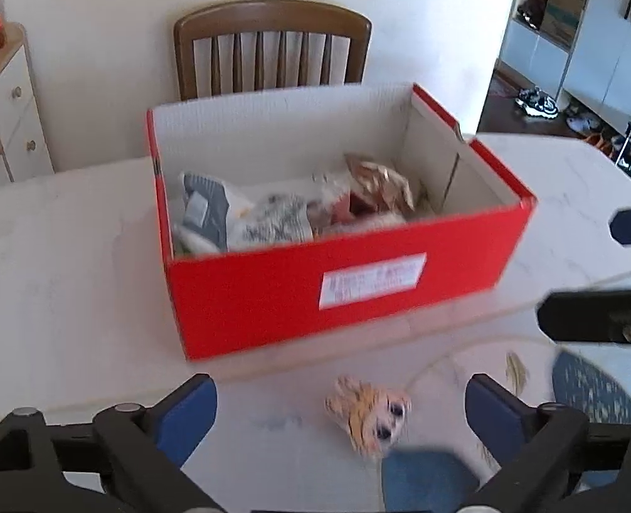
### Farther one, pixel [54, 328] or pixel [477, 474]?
pixel [54, 328]

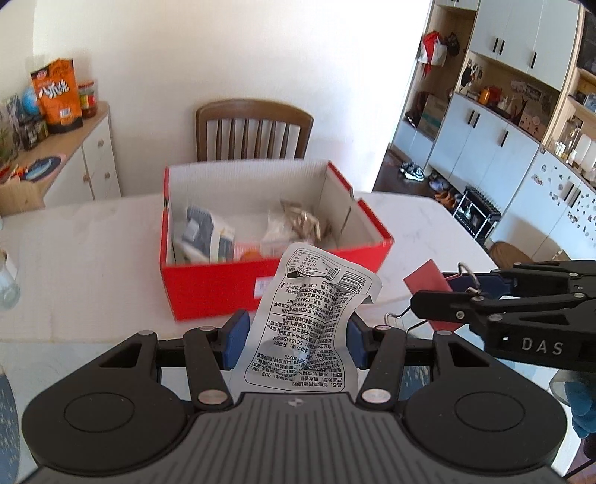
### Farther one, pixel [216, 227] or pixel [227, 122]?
pixel [227, 122]

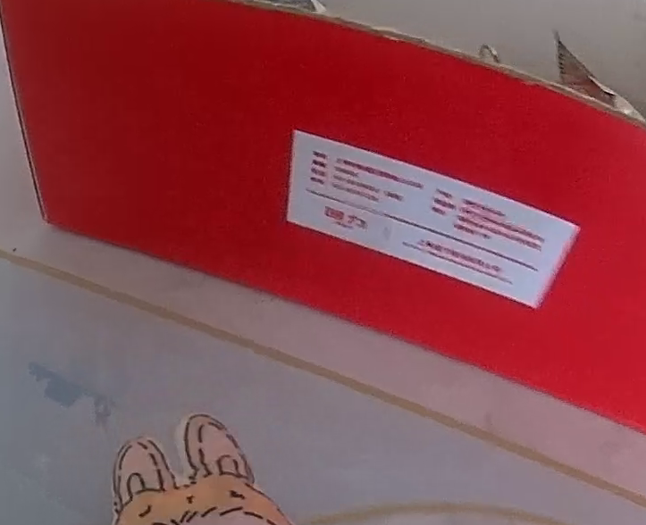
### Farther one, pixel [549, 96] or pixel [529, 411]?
pixel [529, 411]

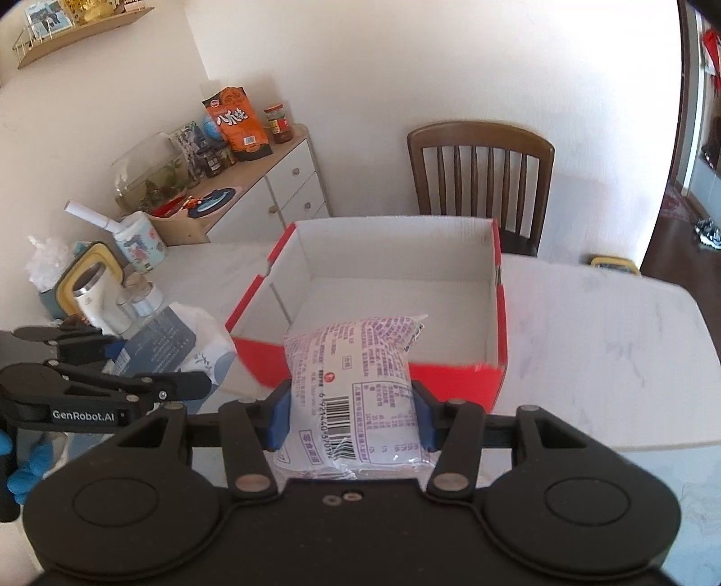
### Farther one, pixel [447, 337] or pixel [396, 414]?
pixel [447, 337]

